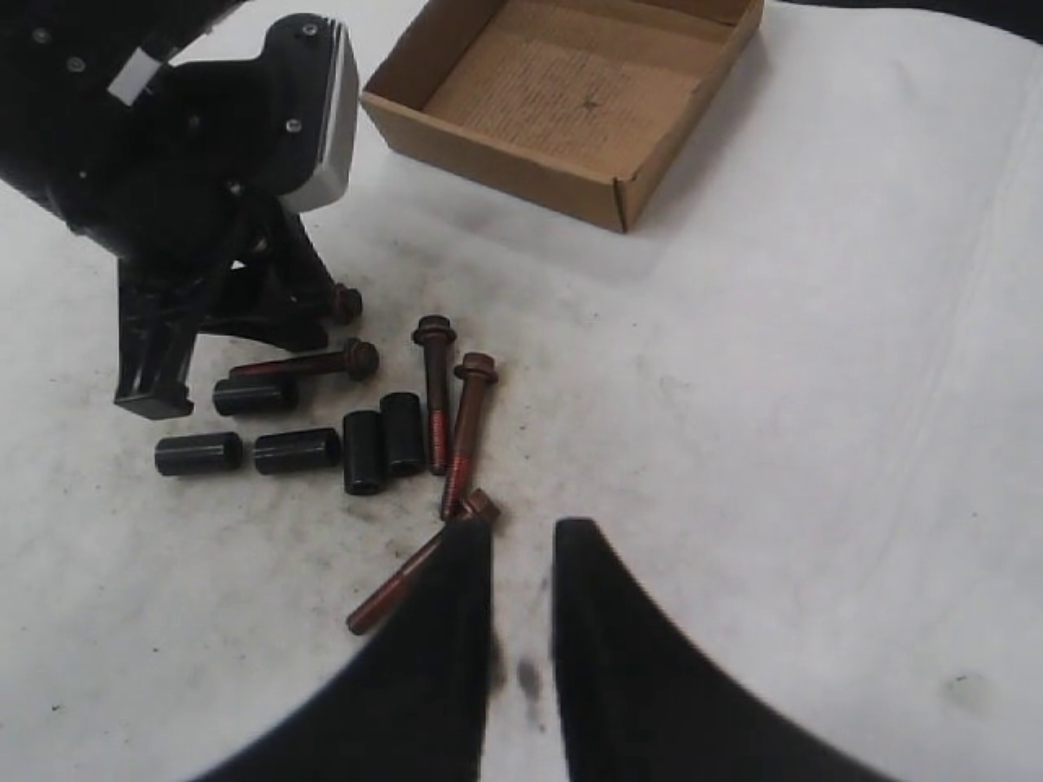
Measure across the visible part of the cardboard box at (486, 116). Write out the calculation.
Actual size ~ 16.9 cm
Opposite edges: (369, 116), (701, 116)
Size in the image = 701 - 369 = 332 px
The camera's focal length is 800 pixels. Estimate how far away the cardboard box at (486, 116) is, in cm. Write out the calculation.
Distance from the camera = focal length * actual size / size in the image = 800 * 16.9 / 332 = 40.7 cm
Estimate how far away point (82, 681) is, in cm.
33.4
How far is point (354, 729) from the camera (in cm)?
6.7
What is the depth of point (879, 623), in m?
0.284
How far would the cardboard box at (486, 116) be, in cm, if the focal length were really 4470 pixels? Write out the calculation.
Distance from the camera = focal length * actual size / size in the image = 4470 * 16.9 / 332 = 227.5 cm
